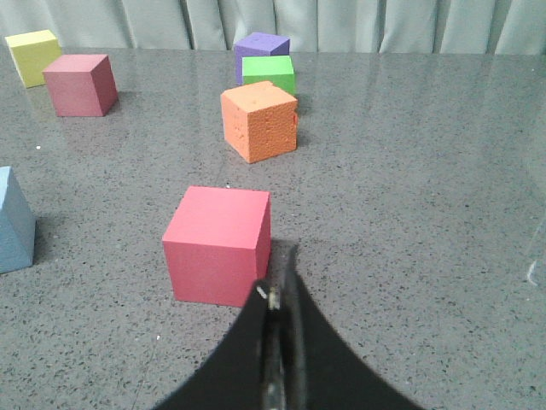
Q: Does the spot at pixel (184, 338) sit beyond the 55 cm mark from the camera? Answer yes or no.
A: No
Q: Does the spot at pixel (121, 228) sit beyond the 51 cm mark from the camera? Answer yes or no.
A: No
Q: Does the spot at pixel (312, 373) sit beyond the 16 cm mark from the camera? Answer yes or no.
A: No
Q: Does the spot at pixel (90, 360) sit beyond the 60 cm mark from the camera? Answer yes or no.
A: No
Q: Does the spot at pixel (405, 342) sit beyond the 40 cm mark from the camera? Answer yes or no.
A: No
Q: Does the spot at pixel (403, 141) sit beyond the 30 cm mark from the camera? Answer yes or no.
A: Yes
